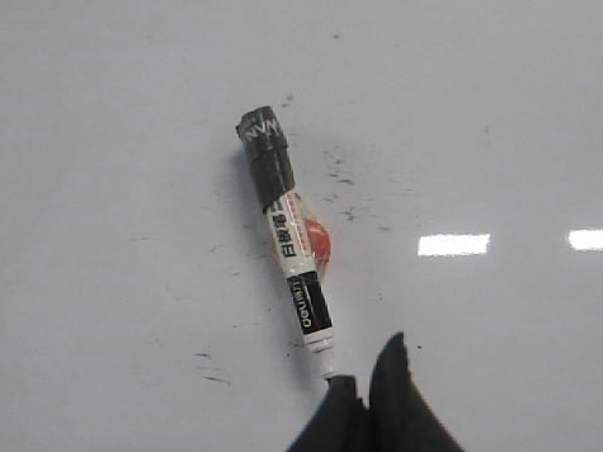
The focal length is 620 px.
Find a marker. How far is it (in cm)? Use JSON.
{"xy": [259, 130], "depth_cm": 29.1}
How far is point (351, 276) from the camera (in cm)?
31.6
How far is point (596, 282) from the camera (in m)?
0.310
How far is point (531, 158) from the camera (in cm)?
31.6
